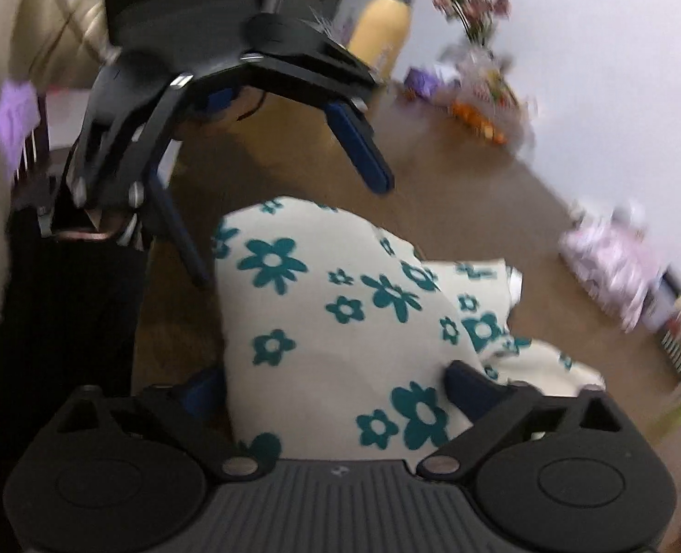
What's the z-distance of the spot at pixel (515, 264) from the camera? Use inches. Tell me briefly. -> Depth: 14.3in.
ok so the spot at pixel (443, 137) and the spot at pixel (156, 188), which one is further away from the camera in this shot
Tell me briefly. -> Probably the spot at pixel (443, 137).
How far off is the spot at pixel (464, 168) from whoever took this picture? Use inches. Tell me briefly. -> It's 21.1in away.
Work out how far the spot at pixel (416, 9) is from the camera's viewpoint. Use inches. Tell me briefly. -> The camera is 49.9in from the spot at pixel (416, 9).
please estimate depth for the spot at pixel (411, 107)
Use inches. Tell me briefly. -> Looks like 28.5in.
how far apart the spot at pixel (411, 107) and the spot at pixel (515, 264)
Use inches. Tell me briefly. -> approx 20.7in
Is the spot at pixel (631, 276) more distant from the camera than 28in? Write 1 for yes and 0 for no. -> 0
